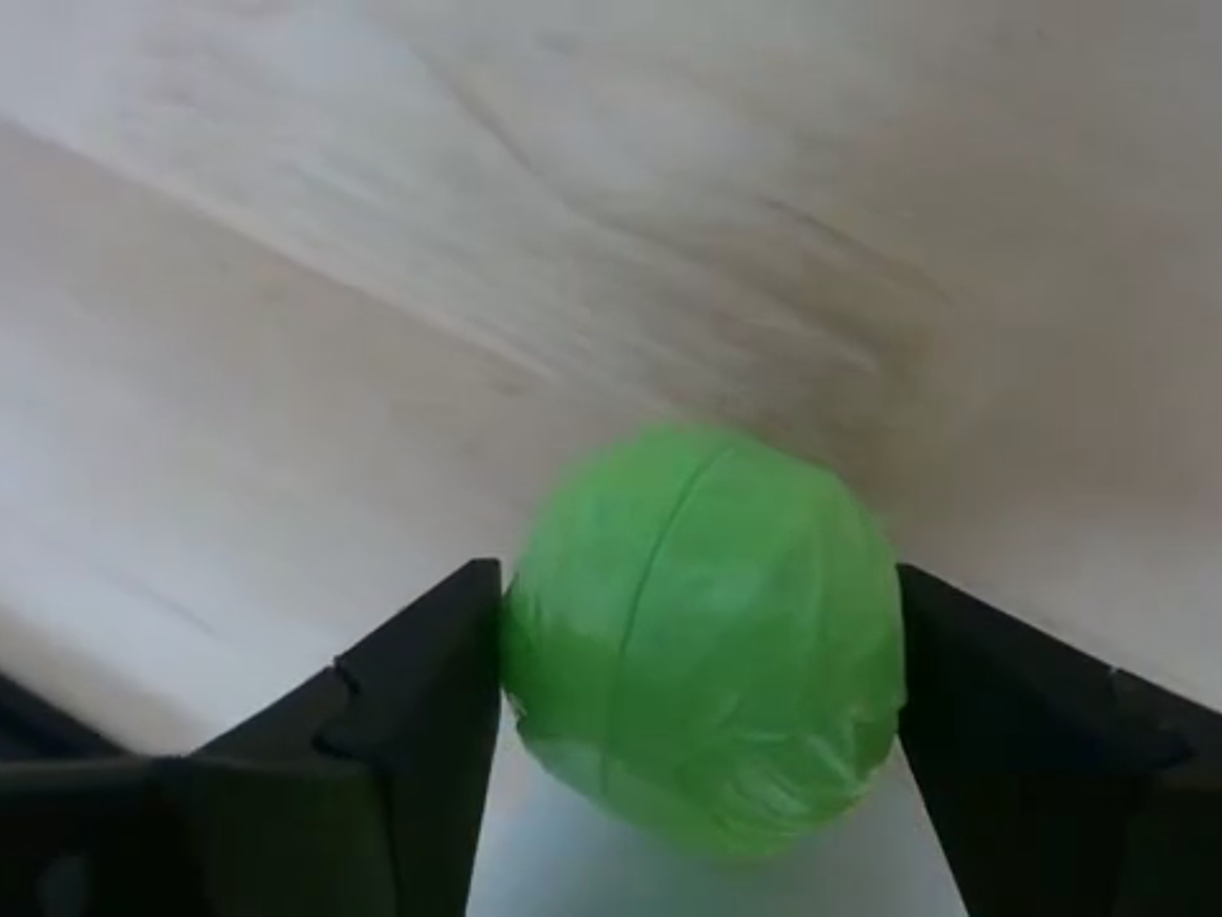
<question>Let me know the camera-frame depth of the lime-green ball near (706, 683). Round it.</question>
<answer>3 inches, roughly.</answer>
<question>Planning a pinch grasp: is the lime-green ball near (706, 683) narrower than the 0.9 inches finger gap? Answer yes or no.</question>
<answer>no</answer>
